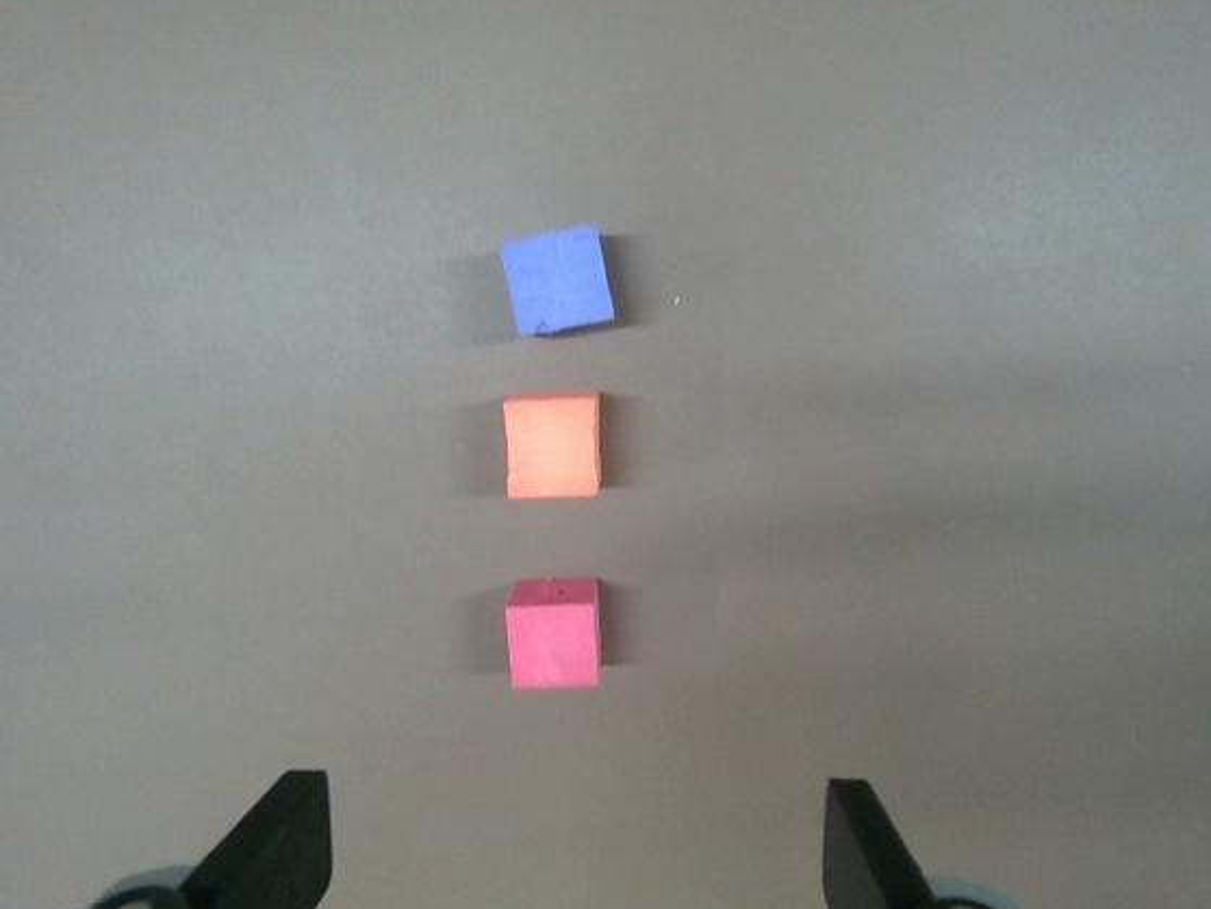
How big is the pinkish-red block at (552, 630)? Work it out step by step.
Actual span ≈ 7.7 cm
Edge pixels: (551, 578), (555, 686)
Span in pixels = √((555 − 551)² + (686 − 578)²) = 108 px
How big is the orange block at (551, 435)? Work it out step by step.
Actual span ≈ 6.5 cm
Edge pixels: (550, 395), (554, 495)
Span in pixels = √((554 − 550)² + (495 − 395)²) = 100 px
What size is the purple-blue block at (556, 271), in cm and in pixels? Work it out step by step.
Actual span ≈ 5.9 cm
Edge pixels: (548, 234), (569, 329)
Span in pixels = √((569 − 548)² + (329 − 234)²) = 97 px
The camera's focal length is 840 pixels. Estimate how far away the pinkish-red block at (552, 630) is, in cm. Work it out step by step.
Depth = focal length × actual span ÷ span in pixels = 840 × 7.7 ÷ 108 = 59.9 cm
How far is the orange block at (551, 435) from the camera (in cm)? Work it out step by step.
Depth = focal length × actual span ÷ span in pixels = 840 × 6.5 ÷ 100 = 54.6 cm
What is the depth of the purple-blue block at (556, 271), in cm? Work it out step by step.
Depth = focal length × actual span ÷ span in pixels = 840 × 5.9 ÷ 97 = 51.1 cm
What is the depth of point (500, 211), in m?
0.57
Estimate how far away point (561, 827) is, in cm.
66.4
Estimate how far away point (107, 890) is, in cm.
67.2
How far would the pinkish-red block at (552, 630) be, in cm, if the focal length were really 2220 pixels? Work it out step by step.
Depth = focal length × actual span ÷ span in pixels = 2220 × 7.7 ÷ 108 = 158.3 cm
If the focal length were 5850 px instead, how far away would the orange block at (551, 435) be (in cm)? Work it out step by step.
Depth = focal length × actual span ÷ span in pixels = 5850 × 6.5 ÷ 100 = 380.2 cm
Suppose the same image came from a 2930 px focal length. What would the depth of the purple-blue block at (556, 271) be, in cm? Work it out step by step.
Depth = focal length × actual span ÷ span in pixels = 2930 × 5.9 ÷ 97 = 178.2 cm
